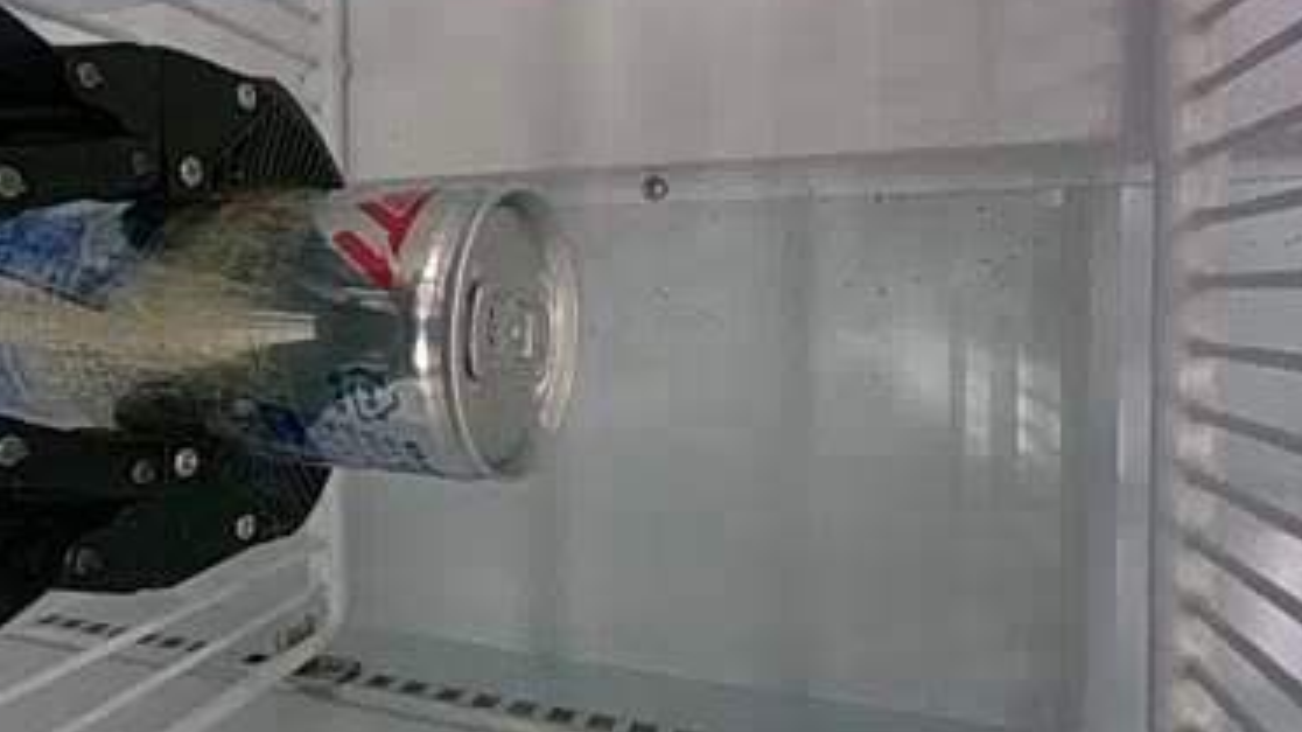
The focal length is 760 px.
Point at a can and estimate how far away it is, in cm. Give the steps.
Location: (229, 316)
Edge pixels: (262, 194), (262, 457)
Size in the image = 457 − 194 = 263 px
Real size ≈ 4.6 cm
Depth = focal length × real size / size in the image = 760 × 4.6 / 263 = 13.3 cm
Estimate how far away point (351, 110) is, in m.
0.30
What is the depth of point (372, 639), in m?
0.31
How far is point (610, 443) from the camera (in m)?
0.29
